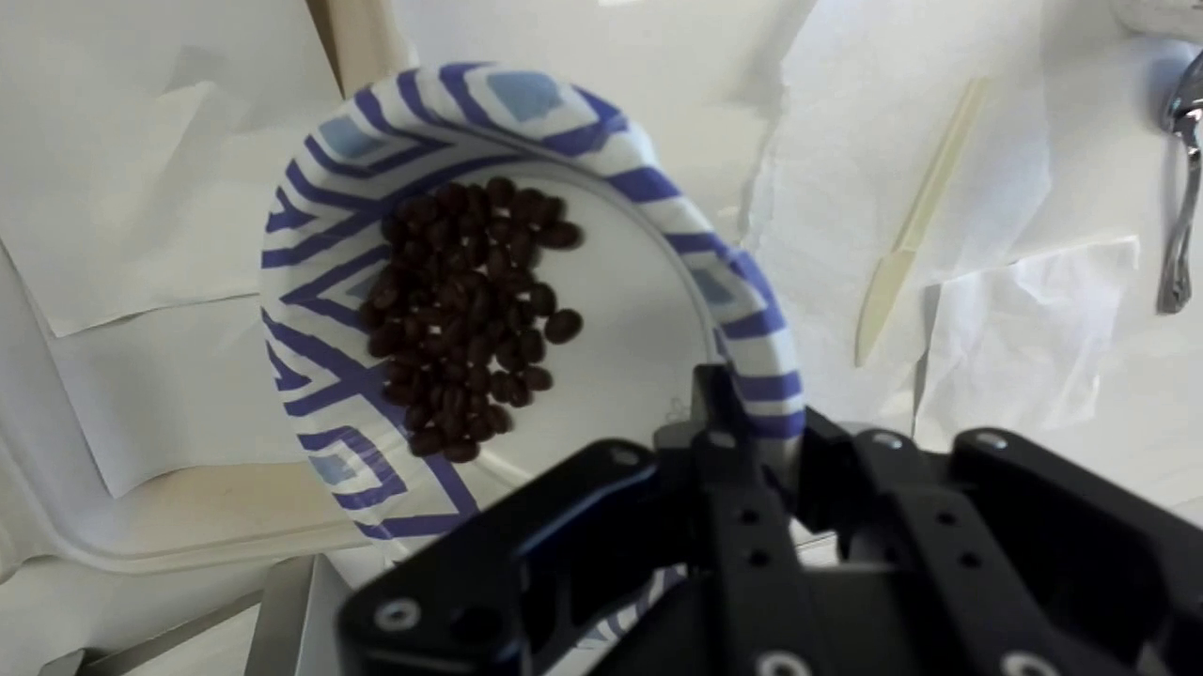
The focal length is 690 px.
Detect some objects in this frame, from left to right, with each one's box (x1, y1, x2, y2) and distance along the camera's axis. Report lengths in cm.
- white paper sheet: [0, 0, 340, 336], 23.5 cm
- white paper sheet: [50, 298, 305, 497], 27.4 cm
- brown coffee bean: [405, 404, 432, 432], 21.5 cm
- brown coffee bean: [409, 429, 445, 457], 21.6 cm
- brown coffee bean: [434, 182, 467, 215], 18.3 cm
- brown coffee bean: [443, 440, 480, 464], 21.9 cm
- brown coffee bean: [467, 365, 491, 394], 21.2 cm
- brown coffee bean: [467, 416, 494, 442], 21.9 cm
- brown coffee bean: [485, 177, 516, 208], 18.1 cm
- brown coffee bean: [519, 329, 546, 363], 20.5 cm
- brown coffee bean: [522, 366, 554, 392], 20.9 cm
- brown coffee bean: [529, 283, 557, 317], 19.8 cm
- brown coffee bean: [532, 197, 565, 228], 17.9 cm
- brown coffee bean: [543, 309, 583, 345], 19.9 cm
- white paper sheet: [744, 0, 1049, 429], 29.6 cm
- beige plastic knife: [855, 79, 989, 367], 34.3 cm
- white paper sheet: [914, 237, 1139, 451], 38.2 cm

